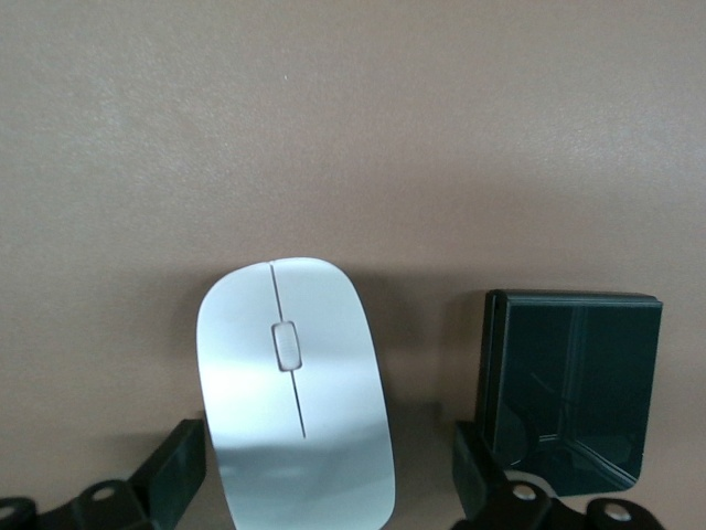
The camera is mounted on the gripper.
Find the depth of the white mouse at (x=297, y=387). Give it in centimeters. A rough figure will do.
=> 14cm
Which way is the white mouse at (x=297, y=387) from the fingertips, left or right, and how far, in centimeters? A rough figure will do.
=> 1cm to the left
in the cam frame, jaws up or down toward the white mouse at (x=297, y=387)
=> Up
